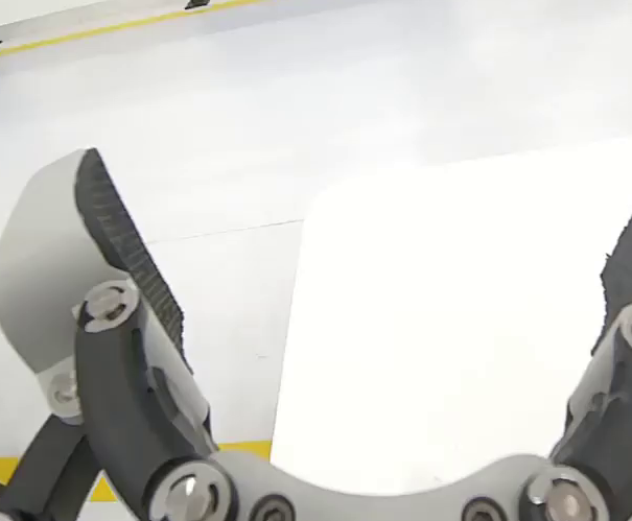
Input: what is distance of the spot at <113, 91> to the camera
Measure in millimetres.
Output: 2074
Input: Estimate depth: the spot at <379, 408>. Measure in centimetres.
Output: 36.9
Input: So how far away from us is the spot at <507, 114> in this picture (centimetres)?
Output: 147.5
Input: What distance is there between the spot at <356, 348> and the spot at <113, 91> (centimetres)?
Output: 203.6
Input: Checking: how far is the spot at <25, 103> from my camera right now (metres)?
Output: 2.148
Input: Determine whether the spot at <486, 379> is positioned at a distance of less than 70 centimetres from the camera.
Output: Yes.
